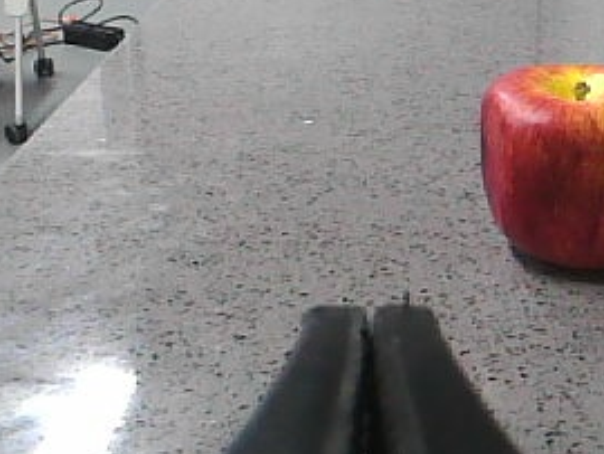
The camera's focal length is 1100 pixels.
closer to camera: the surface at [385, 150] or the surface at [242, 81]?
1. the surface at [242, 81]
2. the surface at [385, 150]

2

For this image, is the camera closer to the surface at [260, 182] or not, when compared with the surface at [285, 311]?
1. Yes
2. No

2

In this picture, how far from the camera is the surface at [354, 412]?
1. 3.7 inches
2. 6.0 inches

1

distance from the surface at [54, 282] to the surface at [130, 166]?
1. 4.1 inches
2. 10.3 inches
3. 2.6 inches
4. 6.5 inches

1

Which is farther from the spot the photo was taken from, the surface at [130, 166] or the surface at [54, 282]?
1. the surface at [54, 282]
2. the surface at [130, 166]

2

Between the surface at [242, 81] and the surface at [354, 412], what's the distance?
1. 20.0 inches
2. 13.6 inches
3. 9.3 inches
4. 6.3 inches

1

